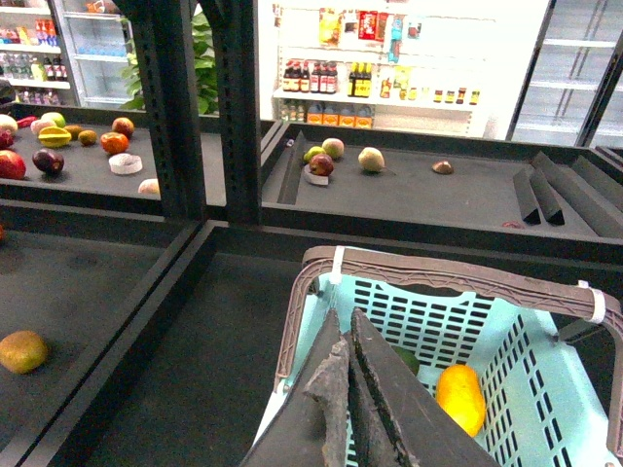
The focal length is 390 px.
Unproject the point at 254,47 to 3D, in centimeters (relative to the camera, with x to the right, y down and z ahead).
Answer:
(-10.6, -36.2, 73.0)

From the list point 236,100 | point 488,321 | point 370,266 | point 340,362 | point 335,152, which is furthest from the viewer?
point 335,152

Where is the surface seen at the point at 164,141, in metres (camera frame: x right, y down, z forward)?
(-0.302, -0.201, 0.802)

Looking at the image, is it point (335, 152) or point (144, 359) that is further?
point (335, 152)

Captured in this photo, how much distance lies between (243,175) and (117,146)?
801mm

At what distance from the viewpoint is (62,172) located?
1278 mm

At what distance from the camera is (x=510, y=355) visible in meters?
0.505

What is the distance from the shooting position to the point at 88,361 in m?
0.552

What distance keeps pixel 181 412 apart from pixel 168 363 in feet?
0.313

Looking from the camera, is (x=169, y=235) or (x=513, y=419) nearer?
(x=513, y=419)

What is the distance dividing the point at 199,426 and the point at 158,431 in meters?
0.055

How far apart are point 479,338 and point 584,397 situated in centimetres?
20.2

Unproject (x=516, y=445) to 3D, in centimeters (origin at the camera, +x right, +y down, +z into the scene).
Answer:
(23.6, 23.7, 44.2)

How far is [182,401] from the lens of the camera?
1.887 feet

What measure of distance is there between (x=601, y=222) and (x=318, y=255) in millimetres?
1045

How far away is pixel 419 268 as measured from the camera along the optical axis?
1.123ft

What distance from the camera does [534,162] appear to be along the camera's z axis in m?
1.477

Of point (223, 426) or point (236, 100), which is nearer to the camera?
point (223, 426)

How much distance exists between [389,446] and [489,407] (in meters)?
0.554

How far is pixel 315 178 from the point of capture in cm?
126.3

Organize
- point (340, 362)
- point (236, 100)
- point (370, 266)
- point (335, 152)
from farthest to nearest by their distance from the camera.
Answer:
point (335, 152), point (236, 100), point (370, 266), point (340, 362)

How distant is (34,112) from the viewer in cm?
176.6

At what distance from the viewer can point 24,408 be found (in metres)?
0.548
